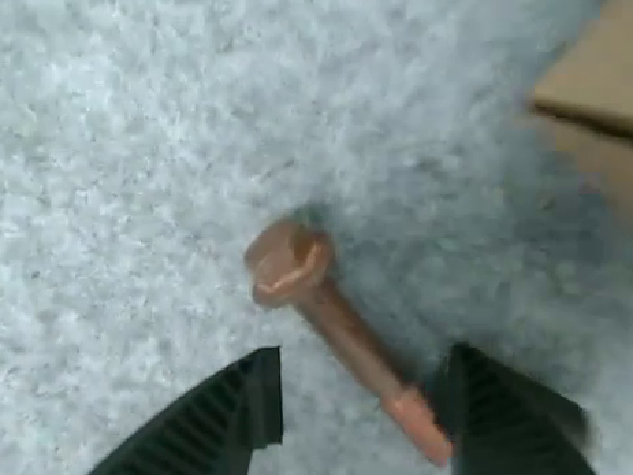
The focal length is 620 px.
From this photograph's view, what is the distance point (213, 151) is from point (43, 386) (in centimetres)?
7.0

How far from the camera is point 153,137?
128 mm

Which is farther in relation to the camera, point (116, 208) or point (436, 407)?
point (436, 407)

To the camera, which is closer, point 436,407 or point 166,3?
point 166,3

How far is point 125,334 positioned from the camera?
0.463ft

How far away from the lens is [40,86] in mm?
123

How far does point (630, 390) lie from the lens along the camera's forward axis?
157mm

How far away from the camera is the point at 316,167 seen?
0.13 meters

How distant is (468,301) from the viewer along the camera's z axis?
0.478 feet

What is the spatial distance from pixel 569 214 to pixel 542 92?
0.03 metres

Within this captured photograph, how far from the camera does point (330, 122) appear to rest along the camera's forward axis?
0.13m

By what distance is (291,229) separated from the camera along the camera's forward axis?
5.00 inches

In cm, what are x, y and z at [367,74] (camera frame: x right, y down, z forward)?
(1.0, -3.3, 12.7)

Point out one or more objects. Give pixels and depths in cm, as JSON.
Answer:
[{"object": "copper bolt", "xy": [319, 304], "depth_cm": 13.5}]

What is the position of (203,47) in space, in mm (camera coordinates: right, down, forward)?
(-22, -37, 123)

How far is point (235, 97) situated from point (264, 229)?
1.12 inches

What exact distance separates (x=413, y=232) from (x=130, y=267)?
0.06 metres
